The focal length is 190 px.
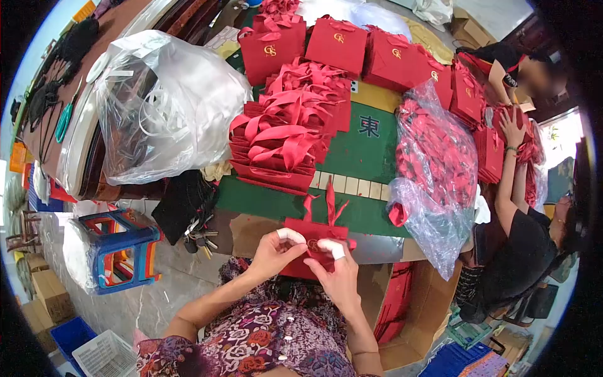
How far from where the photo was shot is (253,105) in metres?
0.331

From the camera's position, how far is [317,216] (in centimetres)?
43.5

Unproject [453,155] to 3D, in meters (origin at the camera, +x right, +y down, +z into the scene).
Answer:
(0.410, -0.080, 0.365)

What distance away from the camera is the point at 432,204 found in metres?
0.380

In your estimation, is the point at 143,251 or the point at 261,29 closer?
the point at 261,29

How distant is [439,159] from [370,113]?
0.218 m

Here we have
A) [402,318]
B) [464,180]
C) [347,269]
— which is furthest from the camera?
[402,318]

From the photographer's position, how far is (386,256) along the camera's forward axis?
42.0cm

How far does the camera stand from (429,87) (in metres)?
0.345

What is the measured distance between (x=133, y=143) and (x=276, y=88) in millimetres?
277

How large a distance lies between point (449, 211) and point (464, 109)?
32.4 cm

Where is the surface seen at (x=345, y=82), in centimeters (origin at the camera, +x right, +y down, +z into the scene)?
(12.6, -25.0, 40.5)

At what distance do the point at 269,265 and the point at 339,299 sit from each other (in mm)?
144

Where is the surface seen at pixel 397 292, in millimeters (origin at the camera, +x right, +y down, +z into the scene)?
(467, 472, 683)

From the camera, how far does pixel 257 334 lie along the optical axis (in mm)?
237

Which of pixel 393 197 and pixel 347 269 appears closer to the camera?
pixel 347 269

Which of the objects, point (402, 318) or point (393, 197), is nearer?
point (393, 197)

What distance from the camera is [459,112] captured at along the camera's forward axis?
39.2 centimetres

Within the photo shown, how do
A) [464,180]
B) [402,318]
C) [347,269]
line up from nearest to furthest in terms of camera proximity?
[347,269], [464,180], [402,318]

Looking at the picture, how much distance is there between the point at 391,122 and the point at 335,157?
19.5 cm

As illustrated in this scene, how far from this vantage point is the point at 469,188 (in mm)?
351

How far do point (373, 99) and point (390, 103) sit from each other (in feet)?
0.171

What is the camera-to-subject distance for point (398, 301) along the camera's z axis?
2.258 ft
